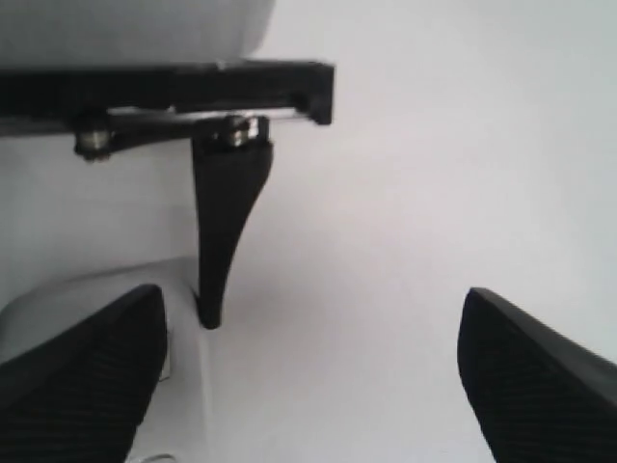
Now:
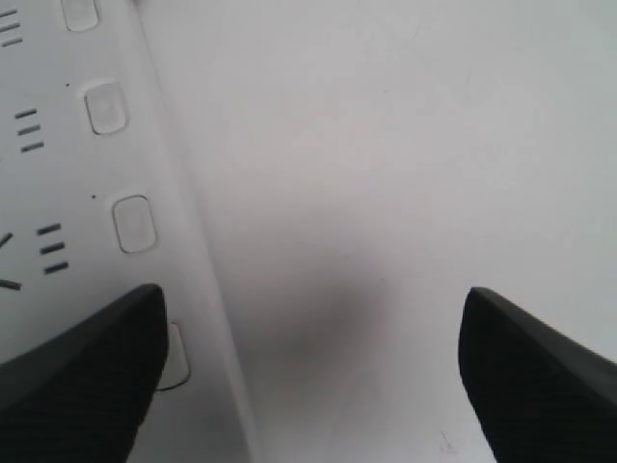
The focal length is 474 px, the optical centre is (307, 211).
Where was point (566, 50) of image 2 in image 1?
out of view
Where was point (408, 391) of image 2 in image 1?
out of view
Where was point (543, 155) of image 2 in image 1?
out of view
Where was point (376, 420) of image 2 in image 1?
out of view
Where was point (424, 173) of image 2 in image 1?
out of view
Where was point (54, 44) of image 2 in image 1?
hidden
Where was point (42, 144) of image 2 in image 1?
out of view
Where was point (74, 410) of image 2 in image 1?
on the gripper
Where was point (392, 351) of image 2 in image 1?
out of view
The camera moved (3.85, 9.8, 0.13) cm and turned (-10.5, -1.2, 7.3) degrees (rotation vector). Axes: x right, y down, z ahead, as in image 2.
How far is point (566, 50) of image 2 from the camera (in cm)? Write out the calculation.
Same point in image 1: out of view, so can't triangulate
Estimated depth ≈ 19.9 cm
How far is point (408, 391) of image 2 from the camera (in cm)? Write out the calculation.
Same point in image 1: out of view, so can't triangulate
Estimated depth ≈ 16.3 cm
